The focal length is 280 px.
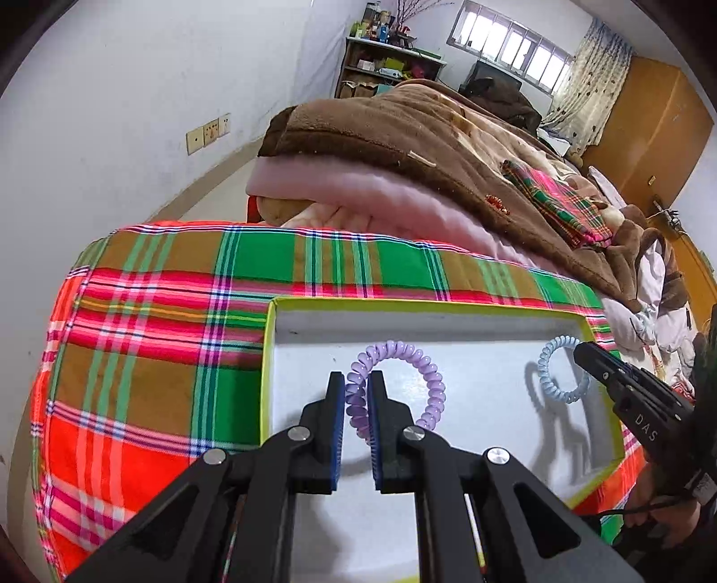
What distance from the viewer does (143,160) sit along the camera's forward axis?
1.865 ft

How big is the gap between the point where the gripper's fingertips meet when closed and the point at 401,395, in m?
0.044

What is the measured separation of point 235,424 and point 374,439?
8.9 cm

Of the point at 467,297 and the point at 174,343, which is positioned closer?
the point at 174,343

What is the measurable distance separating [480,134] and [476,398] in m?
0.767

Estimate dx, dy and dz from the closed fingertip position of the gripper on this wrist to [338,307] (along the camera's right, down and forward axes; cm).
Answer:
(-0.9, -3.5, 2.2)

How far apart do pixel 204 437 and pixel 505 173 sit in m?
0.748

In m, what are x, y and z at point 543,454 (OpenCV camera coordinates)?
(0.143, 0.110, 0.150)

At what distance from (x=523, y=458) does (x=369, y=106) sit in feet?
1.644

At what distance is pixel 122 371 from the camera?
0.397 ft

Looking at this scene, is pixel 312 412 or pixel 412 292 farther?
pixel 412 292

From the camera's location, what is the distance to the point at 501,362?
0.187 m

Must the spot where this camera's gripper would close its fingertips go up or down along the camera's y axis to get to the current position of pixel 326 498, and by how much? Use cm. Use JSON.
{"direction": "down", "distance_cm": 6.3}

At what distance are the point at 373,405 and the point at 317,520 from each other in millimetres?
78

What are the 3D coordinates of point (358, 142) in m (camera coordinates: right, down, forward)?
(0.006, -0.213, 0.308)

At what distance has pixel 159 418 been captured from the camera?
0.382ft

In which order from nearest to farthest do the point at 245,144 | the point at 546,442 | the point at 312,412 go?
the point at 312,412
the point at 546,442
the point at 245,144

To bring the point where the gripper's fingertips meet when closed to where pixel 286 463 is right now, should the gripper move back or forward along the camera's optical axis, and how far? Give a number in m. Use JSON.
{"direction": "back", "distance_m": 0.065}

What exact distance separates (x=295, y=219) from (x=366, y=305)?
24.3 cm

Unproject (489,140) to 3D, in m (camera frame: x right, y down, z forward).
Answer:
(0.399, -0.495, 0.632)

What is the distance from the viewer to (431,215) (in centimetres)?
33.2

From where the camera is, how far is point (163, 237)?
18.1 centimetres

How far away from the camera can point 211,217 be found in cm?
90.2

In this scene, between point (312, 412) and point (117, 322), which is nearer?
point (312, 412)

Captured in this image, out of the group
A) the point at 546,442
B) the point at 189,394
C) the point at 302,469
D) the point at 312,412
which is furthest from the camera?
the point at 546,442

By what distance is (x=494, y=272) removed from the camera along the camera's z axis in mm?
240

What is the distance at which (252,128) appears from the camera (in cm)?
103.4
